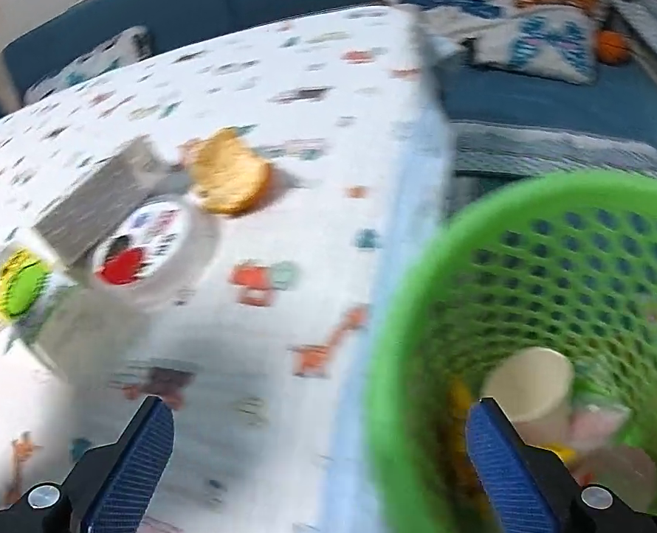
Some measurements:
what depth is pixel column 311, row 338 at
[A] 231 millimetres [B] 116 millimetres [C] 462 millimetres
A
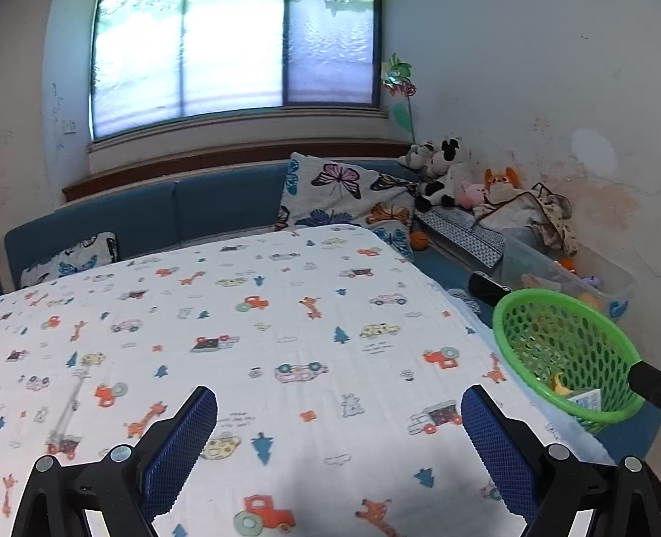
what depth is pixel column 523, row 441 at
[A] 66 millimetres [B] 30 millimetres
A
